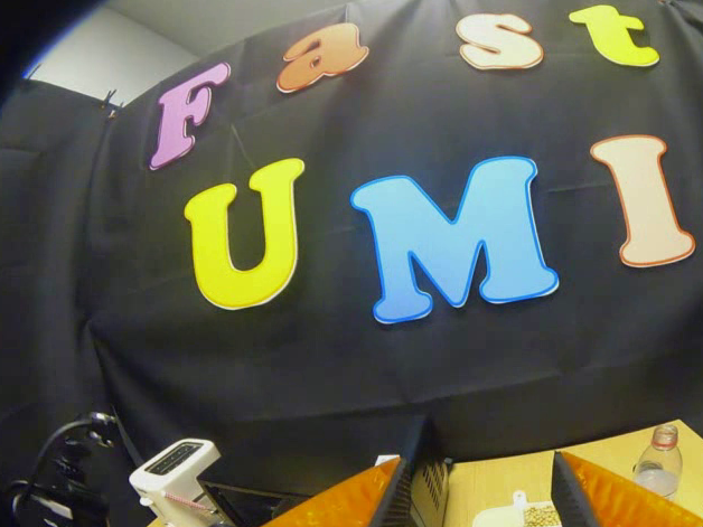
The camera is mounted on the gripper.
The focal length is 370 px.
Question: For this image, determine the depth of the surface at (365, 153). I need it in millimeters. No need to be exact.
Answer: 659

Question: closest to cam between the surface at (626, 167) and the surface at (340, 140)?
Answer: surface at (626, 167)

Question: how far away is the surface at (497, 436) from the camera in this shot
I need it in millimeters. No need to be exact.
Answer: 552

